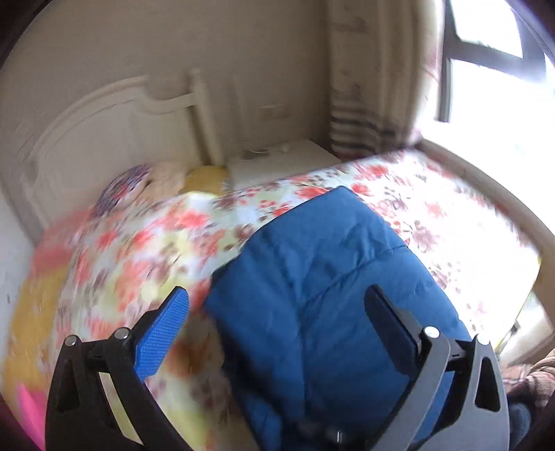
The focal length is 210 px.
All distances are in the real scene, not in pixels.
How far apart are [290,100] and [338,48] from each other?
1.417 feet

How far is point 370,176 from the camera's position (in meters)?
0.537

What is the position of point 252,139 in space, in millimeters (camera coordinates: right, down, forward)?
(-139, -505, 1156)

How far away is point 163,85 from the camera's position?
813 millimetres

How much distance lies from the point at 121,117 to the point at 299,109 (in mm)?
1020

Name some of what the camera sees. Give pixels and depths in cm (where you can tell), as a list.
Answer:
- floral bed (146, 243): 37.6 cm
- blue padded jacket (329, 284)

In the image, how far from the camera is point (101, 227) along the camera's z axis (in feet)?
1.371

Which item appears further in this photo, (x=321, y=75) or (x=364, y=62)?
(x=321, y=75)

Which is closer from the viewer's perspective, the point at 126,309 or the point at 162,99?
the point at 126,309

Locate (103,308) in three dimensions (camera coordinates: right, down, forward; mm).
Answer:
(-294, 136, 256)

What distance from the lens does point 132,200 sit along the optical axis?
0.776 meters

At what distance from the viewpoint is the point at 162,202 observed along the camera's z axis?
491 millimetres

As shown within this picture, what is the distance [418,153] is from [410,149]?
32mm

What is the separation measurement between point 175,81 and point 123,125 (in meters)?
0.365

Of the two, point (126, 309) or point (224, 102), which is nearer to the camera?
point (126, 309)

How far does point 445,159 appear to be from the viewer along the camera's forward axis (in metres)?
0.552

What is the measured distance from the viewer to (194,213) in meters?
0.485

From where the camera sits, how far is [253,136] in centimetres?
114.4
